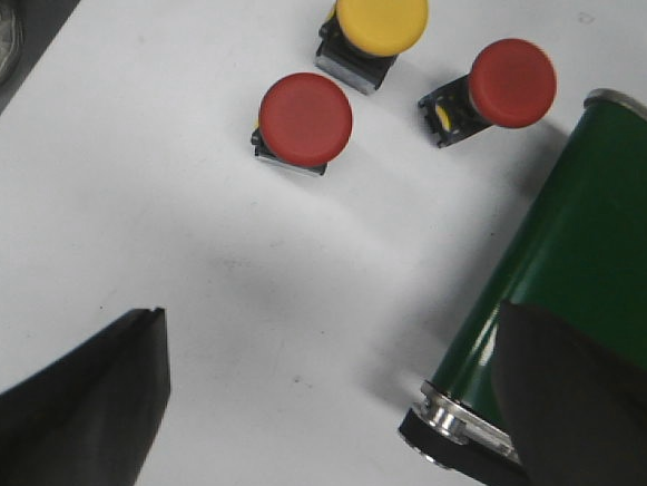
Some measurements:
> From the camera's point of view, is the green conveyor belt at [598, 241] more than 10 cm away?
Yes.
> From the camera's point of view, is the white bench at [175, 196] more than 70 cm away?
No.
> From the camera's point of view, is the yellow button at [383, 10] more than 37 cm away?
No.
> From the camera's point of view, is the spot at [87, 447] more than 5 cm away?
Yes.
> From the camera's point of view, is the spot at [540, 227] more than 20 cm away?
Yes.
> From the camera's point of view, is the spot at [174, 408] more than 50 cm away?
No.
